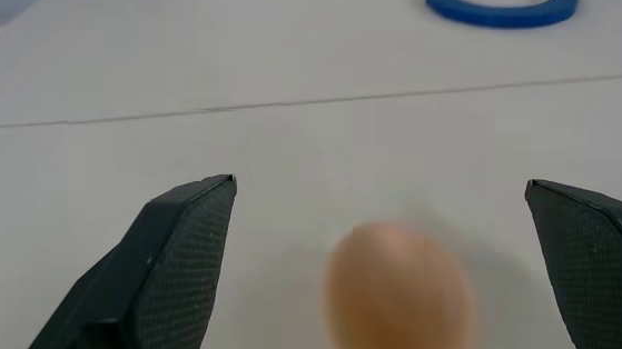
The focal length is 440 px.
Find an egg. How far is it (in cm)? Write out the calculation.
Location: (397, 308)
Opposite edges: (324, 311), (476, 311)
Apparent size = 476 - 324 = 152 px
True size ≈ 4.5 cm
Distance from the camera = focal length · true size / apparent size = 440 · 4.5 / 152 = 13.0 cm
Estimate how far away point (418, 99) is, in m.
0.24
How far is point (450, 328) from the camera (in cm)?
12.3
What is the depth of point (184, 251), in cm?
7.2
